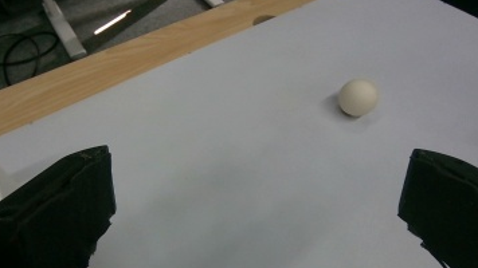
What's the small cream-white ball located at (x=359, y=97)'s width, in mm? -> 38mm
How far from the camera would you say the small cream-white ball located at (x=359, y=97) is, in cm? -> 29.9cm
